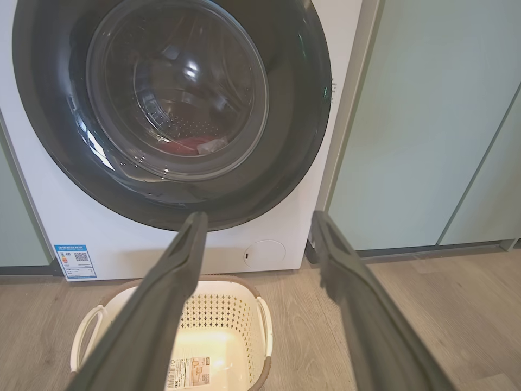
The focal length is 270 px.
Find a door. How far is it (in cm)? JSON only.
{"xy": [301, 108], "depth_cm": 49.0}
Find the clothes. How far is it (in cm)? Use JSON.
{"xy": [187, 146], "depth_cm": 54.4}
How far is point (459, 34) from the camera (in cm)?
51.8
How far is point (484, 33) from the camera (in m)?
0.527
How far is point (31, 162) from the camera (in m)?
0.492
